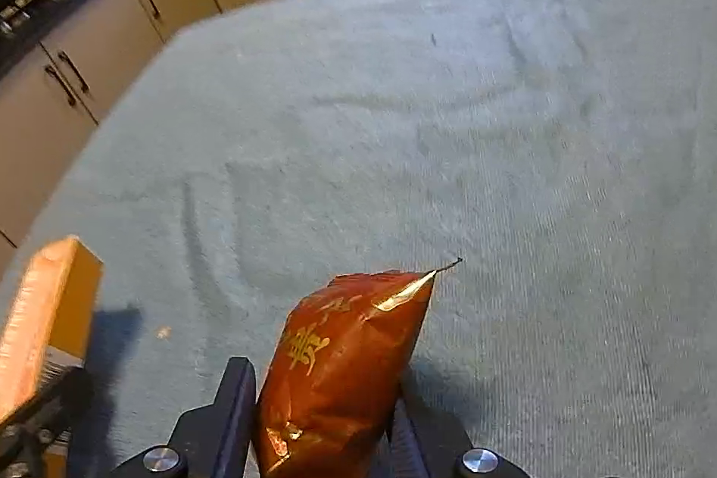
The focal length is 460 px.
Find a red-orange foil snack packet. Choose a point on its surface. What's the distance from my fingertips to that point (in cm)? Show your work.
Where the fingertips would meet: pixel (317, 377), depth ~ 12.9 cm
Red-orange foil snack packet: pixel (328, 395), depth ~ 9.7 cm
Ahead = object depth - fingertip depth = 9.7 - 12.9 = -3.2 cm
Right of the fingertips ~ 0.2 cm
Down from the fingertips ~ -0.5 cm
Distance = sqrt(ahead**2 + right**2 + down**2) = sqrt((-3.2)**2 + 0.2**2 + (-0.5)**2) = 3.2 cm
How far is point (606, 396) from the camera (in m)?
0.120
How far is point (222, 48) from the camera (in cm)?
38.8
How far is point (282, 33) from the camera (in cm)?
36.6
